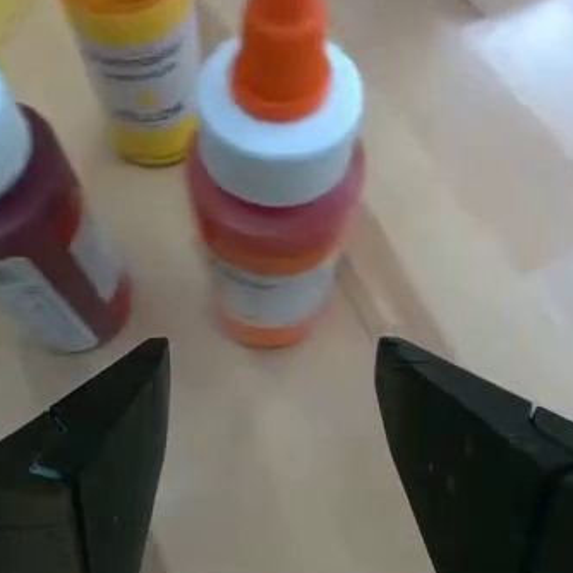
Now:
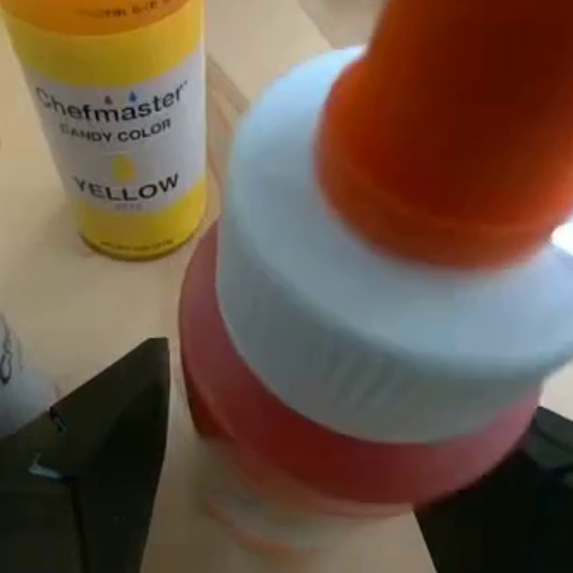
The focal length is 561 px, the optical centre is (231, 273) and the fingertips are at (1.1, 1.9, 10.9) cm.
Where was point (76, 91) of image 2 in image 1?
[111, 49]
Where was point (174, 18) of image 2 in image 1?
out of view
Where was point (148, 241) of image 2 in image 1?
[164, 151]
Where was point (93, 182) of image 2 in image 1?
[126, 110]
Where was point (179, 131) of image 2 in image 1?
[180, 71]
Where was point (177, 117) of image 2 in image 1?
[178, 62]
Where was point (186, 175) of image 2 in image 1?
[185, 103]
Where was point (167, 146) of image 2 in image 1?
[173, 82]
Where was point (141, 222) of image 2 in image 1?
[159, 137]
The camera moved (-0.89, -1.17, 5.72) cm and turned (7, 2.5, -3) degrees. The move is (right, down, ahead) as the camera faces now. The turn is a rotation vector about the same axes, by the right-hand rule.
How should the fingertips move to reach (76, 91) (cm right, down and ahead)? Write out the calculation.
Same point in image 1: (111, 49)
Lens distortion: small, but the shift is too small to rely on once the turn is undone
Depth: about 9.4 cm
Right of the camera = (x - centre x) * depth / focal length = (76 - 231) * 9.4 / 561 = -2.6 cm
Down from the camera = (y - centre y) * depth / focal length = (91 - 273) * 9.4 / 561 = -3.0 cm
Offset = (right, down, depth) - fingertips = (-2.6, -3.0, 9.4) - (1.1, 1.9, 10.9) = (-3.7, -4.9, -1.5) cm
Between the fingers? no
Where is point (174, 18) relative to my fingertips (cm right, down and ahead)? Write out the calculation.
Same point in image 1: out of view, so can't triangulate
Depth: about 9.0 cm
Right of the camera = (x - centre x) * depth / focal length = (174 - 231) * 9.0 / 561 = -0.9 cm
Down from the camera = (y - centre y) * depth / focal length = (18 - 273) * 9.0 / 561 = -4.1 cm
Offset = (right, down, depth) - fingertips = (-0.9, -4.1, 9.0) - (1.1, 1.9, 10.9) = (-2.0, -6.0, -1.9) cm
Between the fingers? no
